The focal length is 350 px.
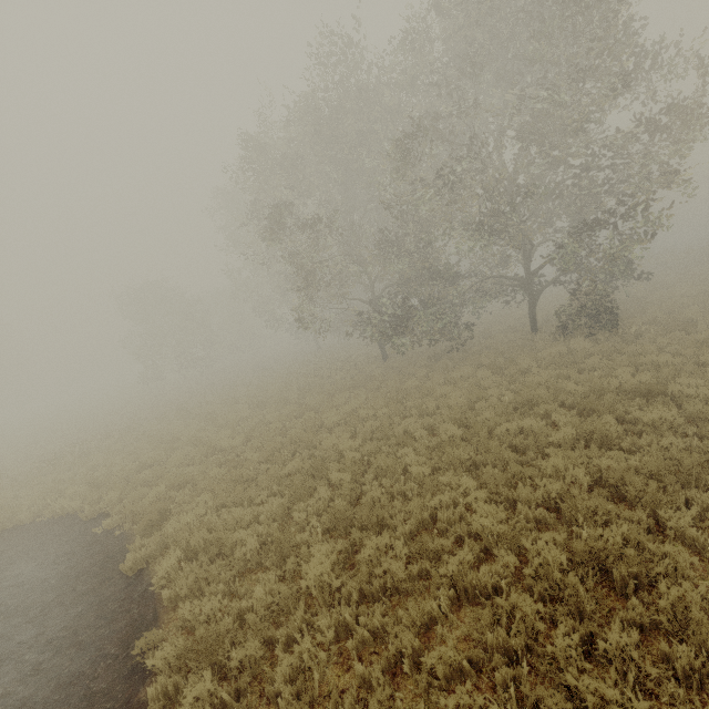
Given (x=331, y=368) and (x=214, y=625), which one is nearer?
(x=214, y=625)

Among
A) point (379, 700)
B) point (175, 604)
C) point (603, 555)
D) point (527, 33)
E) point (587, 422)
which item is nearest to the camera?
point (379, 700)

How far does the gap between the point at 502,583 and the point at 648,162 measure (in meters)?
16.6

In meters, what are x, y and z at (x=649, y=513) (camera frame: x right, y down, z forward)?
(4.64, 2.50, 5.57)

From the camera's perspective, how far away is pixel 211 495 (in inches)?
377

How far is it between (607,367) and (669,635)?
29.5 ft

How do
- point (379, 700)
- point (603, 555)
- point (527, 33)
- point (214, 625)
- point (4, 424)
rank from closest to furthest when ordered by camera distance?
point (379, 700)
point (603, 555)
point (214, 625)
point (527, 33)
point (4, 424)

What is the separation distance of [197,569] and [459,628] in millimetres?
4451

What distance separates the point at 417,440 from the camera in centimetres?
1075

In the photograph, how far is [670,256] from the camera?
31.9m

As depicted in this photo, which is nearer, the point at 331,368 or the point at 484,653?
the point at 484,653

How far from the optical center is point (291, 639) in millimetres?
5008

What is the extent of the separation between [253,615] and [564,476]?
5.99 metres

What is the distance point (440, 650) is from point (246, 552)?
3.89m

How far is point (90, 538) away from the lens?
988 centimetres

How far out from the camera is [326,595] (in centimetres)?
546

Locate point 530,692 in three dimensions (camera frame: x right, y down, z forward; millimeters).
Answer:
(1706, 3287, 3443)

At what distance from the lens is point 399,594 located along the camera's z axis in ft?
17.7

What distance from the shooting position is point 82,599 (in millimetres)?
7320

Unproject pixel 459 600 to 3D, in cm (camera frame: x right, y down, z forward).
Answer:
(150, 352, 506)

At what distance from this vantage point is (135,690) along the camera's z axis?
196 inches

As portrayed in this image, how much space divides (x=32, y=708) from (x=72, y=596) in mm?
2697
